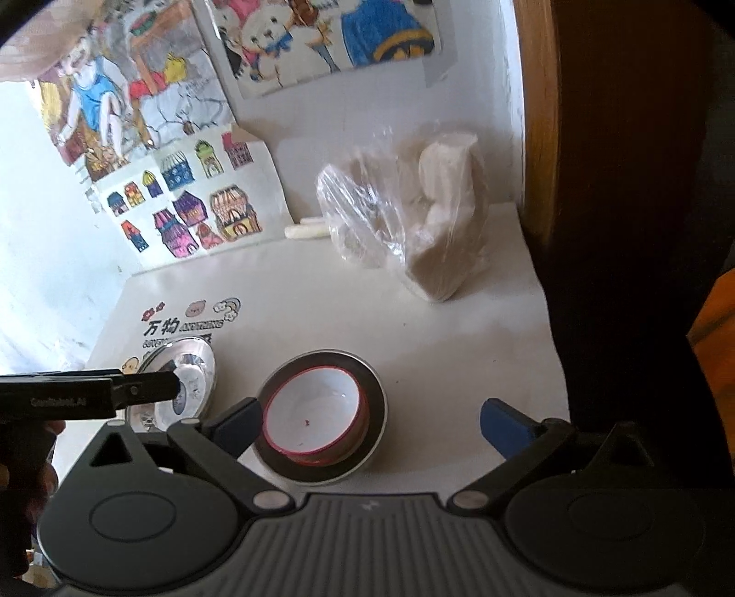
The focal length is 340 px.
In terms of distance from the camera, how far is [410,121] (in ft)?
1.278

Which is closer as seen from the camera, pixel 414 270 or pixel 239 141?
pixel 414 270

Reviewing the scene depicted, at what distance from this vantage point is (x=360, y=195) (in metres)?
0.336

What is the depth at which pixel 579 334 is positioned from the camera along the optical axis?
373 mm

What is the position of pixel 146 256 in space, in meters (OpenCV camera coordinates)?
(-0.468, -0.134, 0.581)

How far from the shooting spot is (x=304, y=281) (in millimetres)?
458

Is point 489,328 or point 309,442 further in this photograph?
point 489,328

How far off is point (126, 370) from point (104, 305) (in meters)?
0.440

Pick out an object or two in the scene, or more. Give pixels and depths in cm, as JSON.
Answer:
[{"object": "shiny steel plate", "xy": [202, 368], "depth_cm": 37.7}, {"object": "dark plate", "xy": [375, 404], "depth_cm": 26.3}]

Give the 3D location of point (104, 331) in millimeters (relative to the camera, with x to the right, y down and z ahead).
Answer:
(-539, 21, 526)

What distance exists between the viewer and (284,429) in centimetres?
27.5

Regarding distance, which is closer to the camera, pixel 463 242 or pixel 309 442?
pixel 309 442

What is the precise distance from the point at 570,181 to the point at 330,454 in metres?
0.352

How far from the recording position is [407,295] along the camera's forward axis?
397 mm

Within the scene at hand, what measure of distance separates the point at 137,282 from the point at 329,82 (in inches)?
21.87

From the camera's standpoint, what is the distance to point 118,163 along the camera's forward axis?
0.412m

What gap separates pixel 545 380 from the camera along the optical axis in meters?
0.285

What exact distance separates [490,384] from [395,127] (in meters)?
0.341
